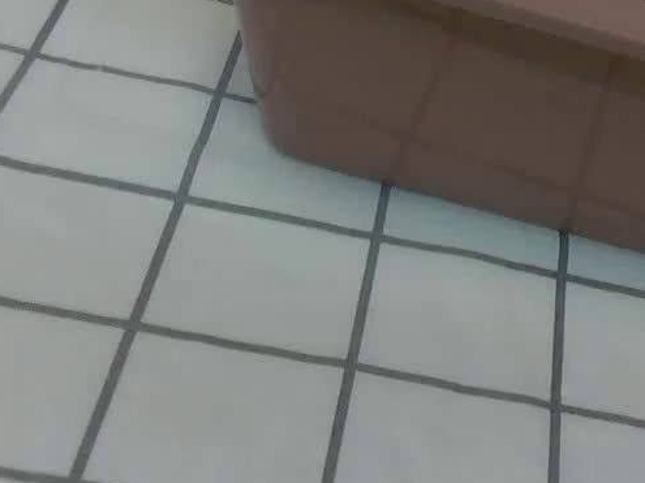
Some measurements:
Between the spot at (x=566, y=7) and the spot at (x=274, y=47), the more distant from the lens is the spot at (x=274, y=47).
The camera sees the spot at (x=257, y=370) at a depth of 26 centimetres.
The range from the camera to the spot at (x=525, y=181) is 28 centimetres.
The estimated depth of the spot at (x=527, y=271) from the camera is 29 centimetres.
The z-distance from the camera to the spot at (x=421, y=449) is 25 centimetres.
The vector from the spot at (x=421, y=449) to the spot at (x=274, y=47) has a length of 9 centimetres.
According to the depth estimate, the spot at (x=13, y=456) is 24 centimetres from the camera.
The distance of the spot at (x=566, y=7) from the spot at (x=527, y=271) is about 9 centimetres.
